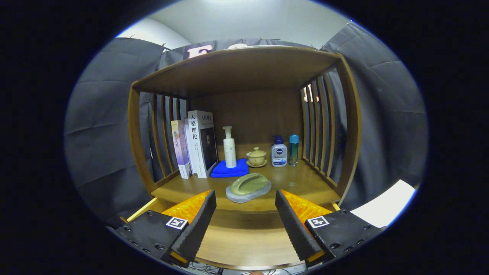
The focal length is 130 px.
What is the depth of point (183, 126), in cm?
39.7
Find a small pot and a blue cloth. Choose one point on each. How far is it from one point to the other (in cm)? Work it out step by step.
Small pot: pixel (255, 156), depth ≈ 47.2 cm
Blue cloth: pixel (221, 172), depth ≈ 42.0 cm
Offset across the image ≈ 13.4 cm
Depth offset = 47.2 - 42.0 = 5.2 cm
Straight-line distance = √(offset across the image² + depth offset²) = √(13.4² + 5.2²) = 14.4 cm
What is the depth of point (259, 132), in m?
0.550
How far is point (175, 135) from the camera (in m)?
0.369
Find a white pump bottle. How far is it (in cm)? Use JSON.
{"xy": [230, 150], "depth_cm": 46.7}
